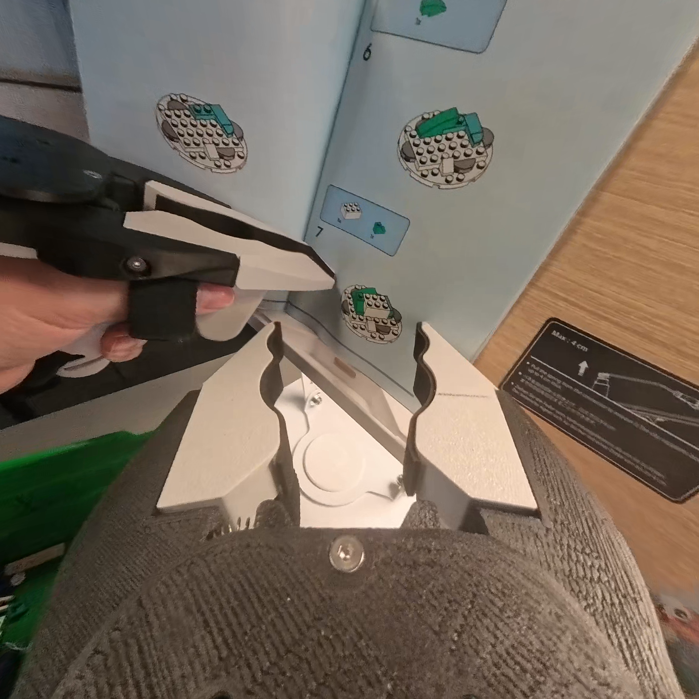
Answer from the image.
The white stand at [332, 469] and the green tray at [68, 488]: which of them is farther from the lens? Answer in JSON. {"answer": "white stand"}
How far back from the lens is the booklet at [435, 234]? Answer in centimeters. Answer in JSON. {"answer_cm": 13.6}
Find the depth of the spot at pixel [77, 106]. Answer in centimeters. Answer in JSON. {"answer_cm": 98.3}
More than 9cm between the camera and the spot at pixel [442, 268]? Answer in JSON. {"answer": true}
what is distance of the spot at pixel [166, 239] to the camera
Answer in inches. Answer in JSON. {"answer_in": 4.3}
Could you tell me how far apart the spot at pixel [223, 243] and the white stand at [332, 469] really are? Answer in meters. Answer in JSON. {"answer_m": 0.245}
